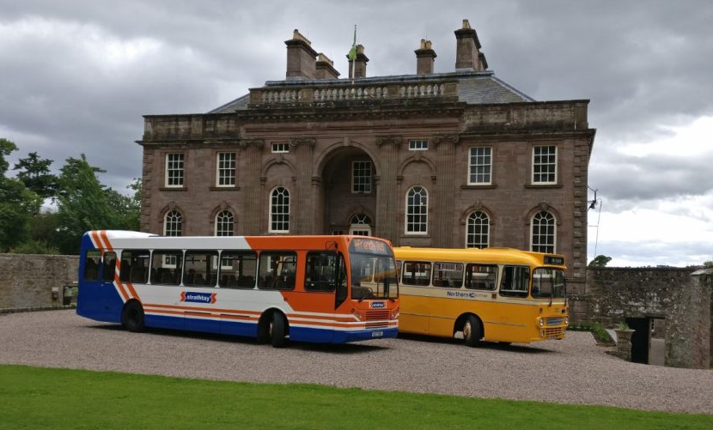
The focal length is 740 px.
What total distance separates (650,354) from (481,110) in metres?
12.1

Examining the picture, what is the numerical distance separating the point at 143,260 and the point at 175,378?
9.06m

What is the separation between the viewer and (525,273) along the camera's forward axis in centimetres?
1897

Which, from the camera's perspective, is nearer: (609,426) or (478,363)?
(609,426)

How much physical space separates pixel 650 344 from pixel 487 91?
42.3ft

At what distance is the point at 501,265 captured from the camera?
19.3 m

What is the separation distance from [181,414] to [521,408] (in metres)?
4.74

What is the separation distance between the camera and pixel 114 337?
62.4ft

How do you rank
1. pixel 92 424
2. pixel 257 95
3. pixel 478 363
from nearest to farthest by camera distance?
pixel 92 424 → pixel 478 363 → pixel 257 95

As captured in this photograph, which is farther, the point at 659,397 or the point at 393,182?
the point at 393,182

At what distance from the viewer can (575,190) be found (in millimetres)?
29722

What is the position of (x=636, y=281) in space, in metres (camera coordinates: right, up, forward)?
(10.80, -2.58, 28.35)

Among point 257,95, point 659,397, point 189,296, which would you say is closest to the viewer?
point 659,397

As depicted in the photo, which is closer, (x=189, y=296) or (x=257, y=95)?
(x=189, y=296)

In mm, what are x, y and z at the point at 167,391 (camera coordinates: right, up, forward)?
(-2845, -2658, 11164)

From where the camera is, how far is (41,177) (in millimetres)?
63521

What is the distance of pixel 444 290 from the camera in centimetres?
2020

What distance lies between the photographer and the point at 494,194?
31.0 metres

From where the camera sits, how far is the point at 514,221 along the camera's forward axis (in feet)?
100

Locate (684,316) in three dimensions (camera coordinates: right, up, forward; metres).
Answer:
(12.02, -3.72, 27.00)

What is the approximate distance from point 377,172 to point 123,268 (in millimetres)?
13829

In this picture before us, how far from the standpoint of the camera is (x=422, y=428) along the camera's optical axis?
9.04 m

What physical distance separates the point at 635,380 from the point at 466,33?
1016 inches
